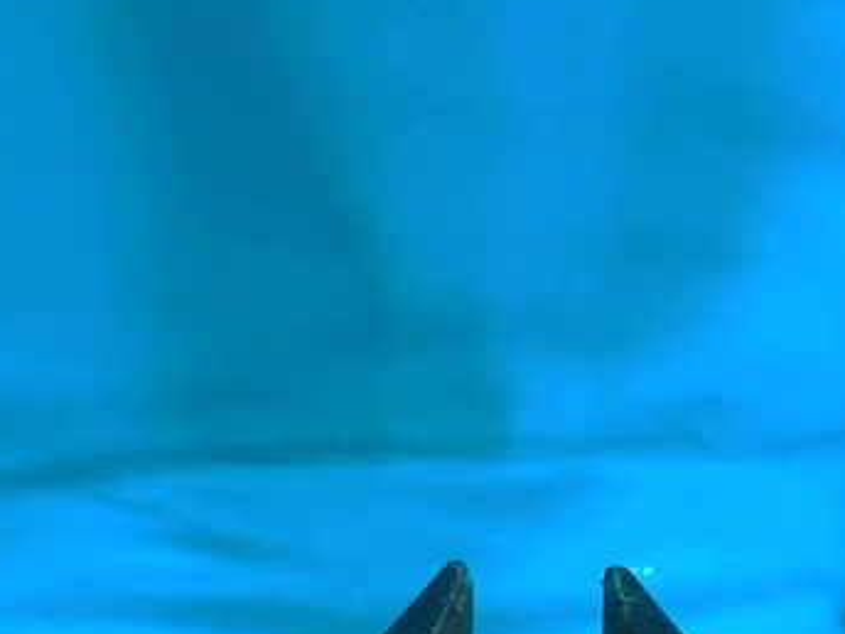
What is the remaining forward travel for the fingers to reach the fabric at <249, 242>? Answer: about 3.4 centimetres
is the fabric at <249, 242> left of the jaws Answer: yep
